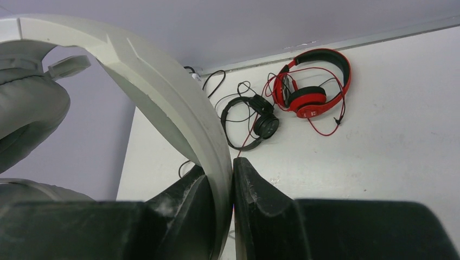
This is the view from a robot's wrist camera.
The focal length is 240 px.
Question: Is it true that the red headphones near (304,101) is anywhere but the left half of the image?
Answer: Yes.

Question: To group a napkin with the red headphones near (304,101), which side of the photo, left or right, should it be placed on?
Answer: Right.

